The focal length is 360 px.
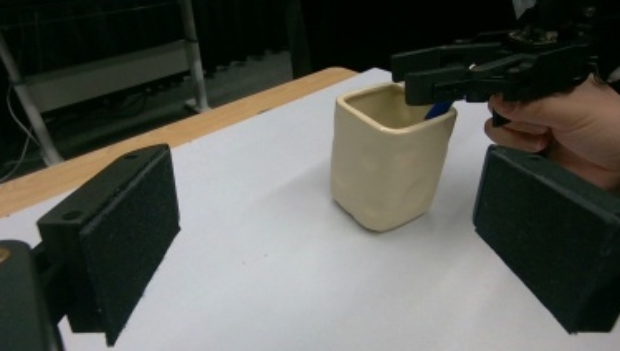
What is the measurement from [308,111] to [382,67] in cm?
86.2

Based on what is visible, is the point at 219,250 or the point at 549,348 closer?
the point at 549,348

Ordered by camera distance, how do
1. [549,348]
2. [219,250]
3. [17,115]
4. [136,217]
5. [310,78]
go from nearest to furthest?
[136,217] → [549,348] → [219,250] → [310,78] → [17,115]

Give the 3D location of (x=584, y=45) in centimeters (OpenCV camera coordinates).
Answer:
(18.4, -8.7, 24.5)

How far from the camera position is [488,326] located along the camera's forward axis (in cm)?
25.4

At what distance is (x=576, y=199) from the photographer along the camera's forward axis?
0.239 feet

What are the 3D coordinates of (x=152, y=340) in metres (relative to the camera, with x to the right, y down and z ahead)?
(-0.109, 0.114, 0.244)

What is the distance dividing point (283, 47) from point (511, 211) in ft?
9.60

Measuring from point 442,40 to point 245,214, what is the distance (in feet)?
3.18

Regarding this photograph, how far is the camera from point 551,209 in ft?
0.26

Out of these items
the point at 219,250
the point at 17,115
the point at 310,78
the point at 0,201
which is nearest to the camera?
the point at 219,250

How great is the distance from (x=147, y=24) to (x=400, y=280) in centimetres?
216.3

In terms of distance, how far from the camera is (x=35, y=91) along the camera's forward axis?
4.608ft

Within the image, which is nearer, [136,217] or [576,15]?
[136,217]

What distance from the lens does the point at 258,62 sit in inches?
104.90

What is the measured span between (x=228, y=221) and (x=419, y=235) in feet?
0.58

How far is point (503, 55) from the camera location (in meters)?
0.28

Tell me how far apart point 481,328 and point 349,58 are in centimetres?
129.9

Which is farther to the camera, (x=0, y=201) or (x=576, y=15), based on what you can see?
(x=0, y=201)

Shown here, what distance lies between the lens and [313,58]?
62.08 inches

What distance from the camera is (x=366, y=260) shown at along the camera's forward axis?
304mm

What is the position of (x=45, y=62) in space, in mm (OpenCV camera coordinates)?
(-1261, -540, 1669)

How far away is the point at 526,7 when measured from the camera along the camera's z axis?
0.28 meters
